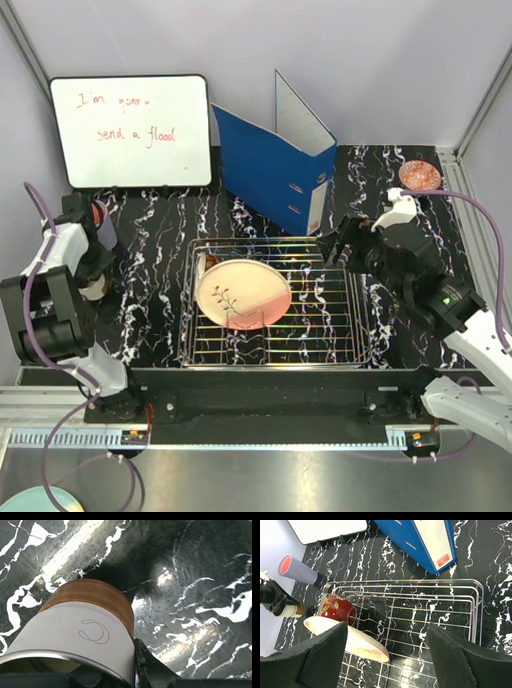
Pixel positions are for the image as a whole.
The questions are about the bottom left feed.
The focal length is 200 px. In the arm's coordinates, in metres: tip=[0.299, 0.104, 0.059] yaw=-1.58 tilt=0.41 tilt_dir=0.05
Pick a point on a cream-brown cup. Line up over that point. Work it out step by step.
Cream-brown cup: pixel (77, 630)
Going straight down, the gripper lands at: (129, 613)
Gap right in the image ≈ -0.021 m
Gap up in the image ≈ 0.036 m (as if seen from straight overhead; perspective puts the point's pixel below the landing spot)
Image right, in the arm's axes = (cos(yaw), sin(yaw)) = (cos(-1.58), sin(-1.58)) = (-0.009, -1.000)
Image up, in the arm's axes = (-sin(yaw), cos(yaw)) = (1.000, -0.009)
Move = gap right × image right + gap up × image up = -0.021 × (-0.009, -1.000) + 0.036 × (1.000, -0.009) = (0.036, 0.021) m
New position = tip + move = (0.299, 0.104) + (0.036, 0.021) = (0.335, 0.125) m
Length of the move = √(0.036² + 0.021²) = 0.042 m
Already lined up (within 0.02 m)? 0.042 ≥ 0.02, so no
